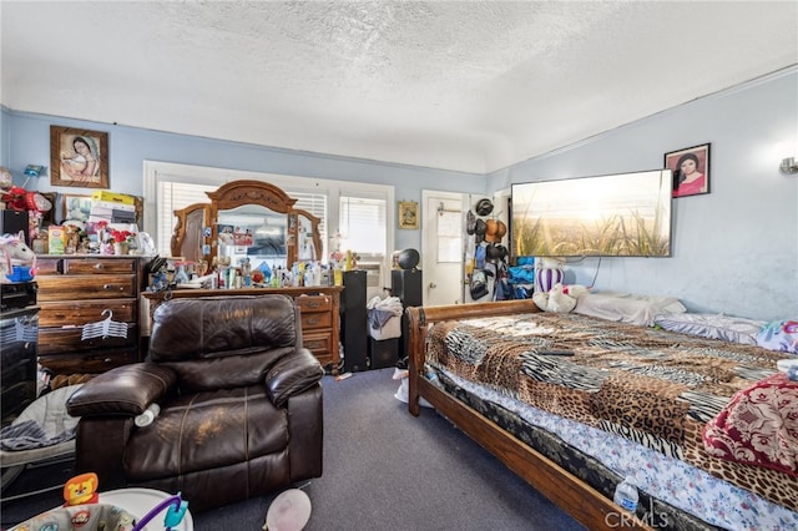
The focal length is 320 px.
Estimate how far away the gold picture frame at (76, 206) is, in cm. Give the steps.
Edges: (61, 208), (91, 208)
Physical size ≈ 27.6 cm
Size in the image = 91 − 61 = 30 px
Distance = focal length × physical size ÷ size in the image = 320 × 27.6 ÷ 30 = 294.4 cm
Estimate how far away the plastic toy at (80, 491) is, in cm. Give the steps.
Edges: (63, 489), (97, 489)
Physical size ≈ 10.7 cm
Size in the image = 97 − 63 = 34 px
Distance = focal length × physical size ÷ size in the image = 320 × 10.7 ÷ 34 = 100.7 cm
